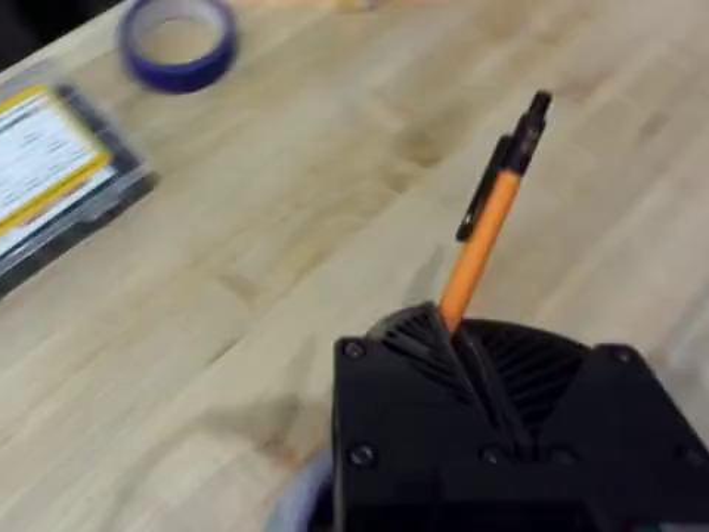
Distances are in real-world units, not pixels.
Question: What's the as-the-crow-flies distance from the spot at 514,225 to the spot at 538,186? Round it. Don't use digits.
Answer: Four centimetres

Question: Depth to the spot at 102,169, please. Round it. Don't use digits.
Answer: Thirty-seven centimetres

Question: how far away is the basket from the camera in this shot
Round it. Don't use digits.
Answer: Can't see any basket

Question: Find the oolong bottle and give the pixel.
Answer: Not found

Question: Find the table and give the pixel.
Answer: 300,253

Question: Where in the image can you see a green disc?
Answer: Not in view

